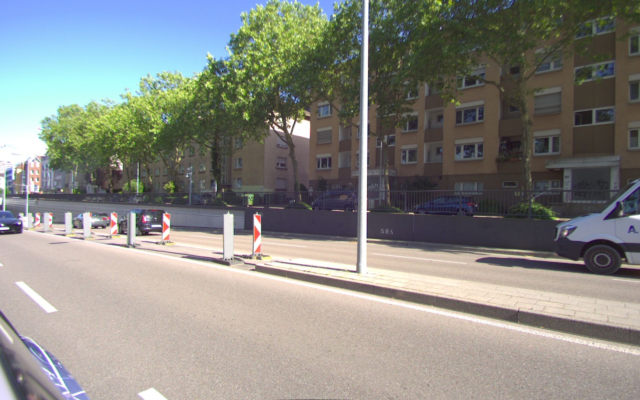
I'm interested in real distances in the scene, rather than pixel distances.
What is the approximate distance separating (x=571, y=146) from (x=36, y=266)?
27.5 meters

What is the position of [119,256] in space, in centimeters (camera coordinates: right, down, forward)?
(-572, 164, 973)

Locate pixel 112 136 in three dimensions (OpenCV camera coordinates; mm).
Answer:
(-26432, -7993, 43501)

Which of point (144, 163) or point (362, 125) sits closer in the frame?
point (362, 125)

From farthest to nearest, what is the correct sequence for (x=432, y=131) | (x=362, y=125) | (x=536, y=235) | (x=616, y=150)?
(x=432, y=131)
(x=616, y=150)
(x=536, y=235)
(x=362, y=125)

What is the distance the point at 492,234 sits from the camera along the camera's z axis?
12325 millimetres

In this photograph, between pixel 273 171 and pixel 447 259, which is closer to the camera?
pixel 447 259

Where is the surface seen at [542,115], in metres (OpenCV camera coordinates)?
(15.44, -5.48, 22.59)

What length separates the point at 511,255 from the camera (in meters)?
11.0

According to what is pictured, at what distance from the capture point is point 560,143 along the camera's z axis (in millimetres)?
21907

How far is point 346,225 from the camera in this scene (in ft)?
54.7

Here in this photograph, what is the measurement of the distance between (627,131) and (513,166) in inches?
242

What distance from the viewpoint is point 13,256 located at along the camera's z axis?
33.7 feet

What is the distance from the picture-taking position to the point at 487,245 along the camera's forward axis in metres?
12.4

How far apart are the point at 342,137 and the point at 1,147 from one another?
1539 inches

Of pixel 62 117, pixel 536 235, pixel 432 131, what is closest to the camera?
pixel 536 235

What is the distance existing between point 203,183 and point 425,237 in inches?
1741

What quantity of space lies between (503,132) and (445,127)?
4264 millimetres

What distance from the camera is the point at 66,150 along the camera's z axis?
6140cm

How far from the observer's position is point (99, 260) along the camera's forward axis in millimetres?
9157

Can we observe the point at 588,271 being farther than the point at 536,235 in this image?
No

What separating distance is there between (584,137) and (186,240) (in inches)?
964

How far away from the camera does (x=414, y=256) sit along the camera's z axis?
10371 millimetres
